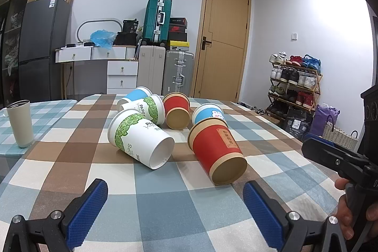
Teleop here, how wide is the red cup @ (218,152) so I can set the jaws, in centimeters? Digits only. 6.7
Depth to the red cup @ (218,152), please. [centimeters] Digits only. 22.8
